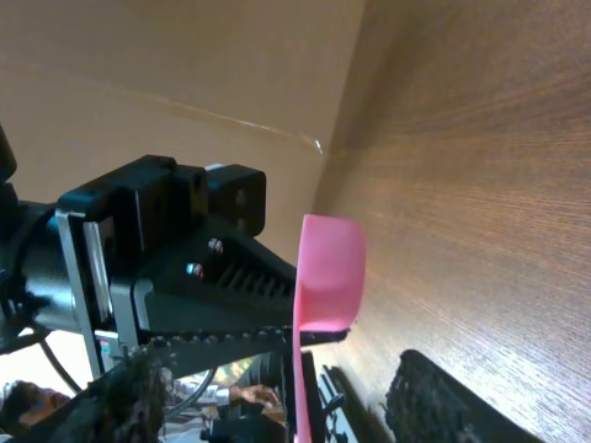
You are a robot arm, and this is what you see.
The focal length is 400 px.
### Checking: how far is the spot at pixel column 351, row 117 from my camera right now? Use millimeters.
762 mm, roughly.

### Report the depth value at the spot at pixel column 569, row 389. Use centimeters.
It's about 22.9 cm away.

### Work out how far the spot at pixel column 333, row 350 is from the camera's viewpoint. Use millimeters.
590 mm or so.

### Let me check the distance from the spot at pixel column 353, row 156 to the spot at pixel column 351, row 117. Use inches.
roughly 4.4 in

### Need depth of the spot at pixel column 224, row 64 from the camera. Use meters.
Approximately 0.824 m.

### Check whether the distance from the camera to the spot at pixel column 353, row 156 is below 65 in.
yes

